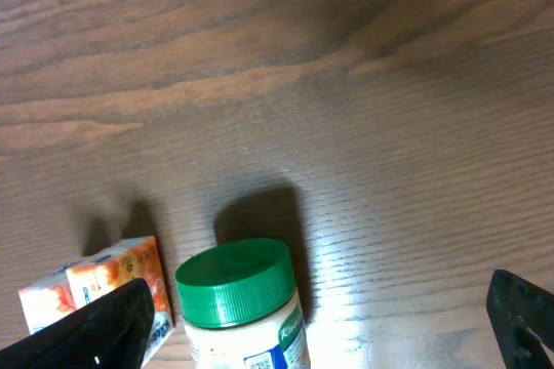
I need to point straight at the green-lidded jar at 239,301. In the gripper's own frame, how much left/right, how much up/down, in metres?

Move the gripper 0.035 m to the left and 0.047 m down.

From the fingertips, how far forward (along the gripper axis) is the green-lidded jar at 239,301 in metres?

Around 0.049 m forward.

